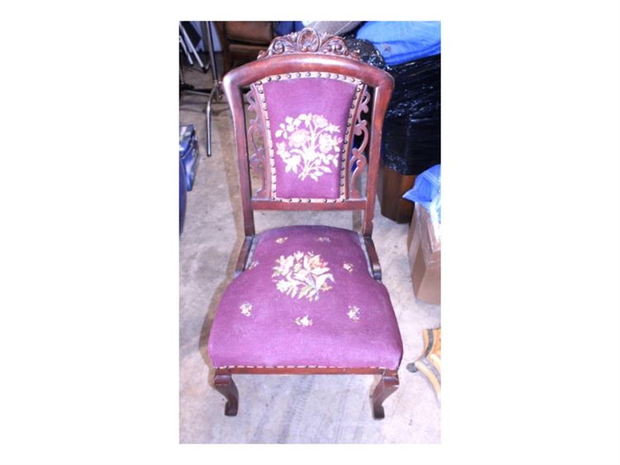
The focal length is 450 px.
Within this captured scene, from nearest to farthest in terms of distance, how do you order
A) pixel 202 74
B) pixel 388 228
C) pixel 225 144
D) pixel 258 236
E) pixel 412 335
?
pixel 258 236 → pixel 412 335 → pixel 388 228 → pixel 225 144 → pixel 202 74

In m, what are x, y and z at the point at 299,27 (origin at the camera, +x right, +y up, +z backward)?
(-0.07, 1.44, -3.18)

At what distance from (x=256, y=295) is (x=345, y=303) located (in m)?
0.24

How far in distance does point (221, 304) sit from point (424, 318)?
3.08 feet

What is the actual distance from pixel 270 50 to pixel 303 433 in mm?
1182

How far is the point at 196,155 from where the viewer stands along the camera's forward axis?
9.20 feet

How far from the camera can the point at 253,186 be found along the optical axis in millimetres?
2598

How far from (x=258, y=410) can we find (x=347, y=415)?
1.01ft

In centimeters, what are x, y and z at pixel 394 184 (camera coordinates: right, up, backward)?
(41, 23, -218)

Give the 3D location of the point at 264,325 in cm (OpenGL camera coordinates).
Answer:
(-12, -24, -116)

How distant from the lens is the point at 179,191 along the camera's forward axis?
6.72ft

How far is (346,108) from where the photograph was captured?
1198 millimetres

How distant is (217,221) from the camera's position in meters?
2.36

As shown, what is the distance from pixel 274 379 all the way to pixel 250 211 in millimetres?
650

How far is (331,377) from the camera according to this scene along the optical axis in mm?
1660

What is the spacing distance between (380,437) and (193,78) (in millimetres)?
3402

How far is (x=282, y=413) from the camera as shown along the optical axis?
5.08 ft

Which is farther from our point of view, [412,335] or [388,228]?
[388,228]

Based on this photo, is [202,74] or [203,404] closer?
[203,404]

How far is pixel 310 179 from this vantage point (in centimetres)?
132

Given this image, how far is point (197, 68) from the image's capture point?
4094mm

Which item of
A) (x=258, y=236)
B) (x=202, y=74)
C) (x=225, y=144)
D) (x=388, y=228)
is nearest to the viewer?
(x=258, y=236)

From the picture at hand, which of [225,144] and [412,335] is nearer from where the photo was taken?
[412,335]
